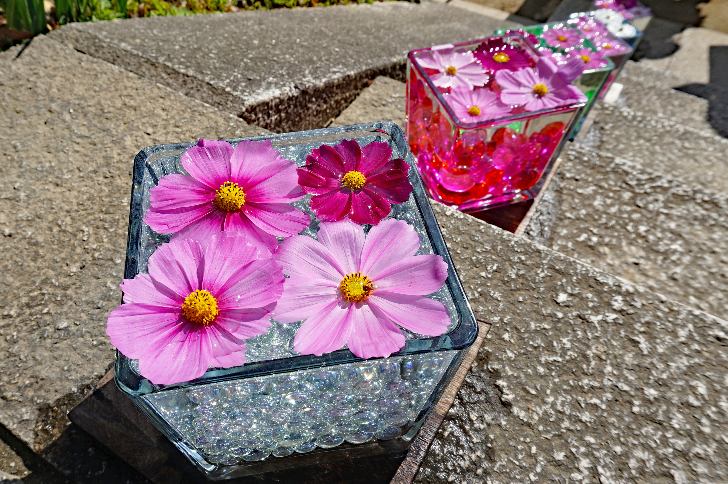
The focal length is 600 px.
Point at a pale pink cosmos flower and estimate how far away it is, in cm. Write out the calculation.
Pixel: (360, 288)
Edge pixels: (283, 288), (439, 288)
Size in pixels = 439 - 283 = 156 px
Physical size ≈ 6.7 cm
Distance = focal length · physical size / size in pixels = 600 · 6.7 / 156 = 25.8 cm
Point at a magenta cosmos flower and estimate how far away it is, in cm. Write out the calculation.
Pixel: (195, 306)
Edge pixels: (121, 351), (274, 260)
Size in pixels = √((274 - 121)² + (351 - 260)²) = 178 px
Physical size ≈ 7.3 cm
Distance = focal length · physical size / size in pixels = 600 · 7.3 / 178 = 24.6 cm
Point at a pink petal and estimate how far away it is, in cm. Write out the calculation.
Pixel: (413, 312)
Edge pixels: (369, 297), (449, 325)
Size in pixels = √((449 - 369)² + (325 - 297)²) = 85 px
Physical size ≈ 3.5 cm
Distance = focal length · physical size / size in pixels = 600 · 3.5 / 85 = 24.7 cm
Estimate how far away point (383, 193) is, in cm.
29.7
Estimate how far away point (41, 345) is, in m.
0.374
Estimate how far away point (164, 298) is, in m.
0.250
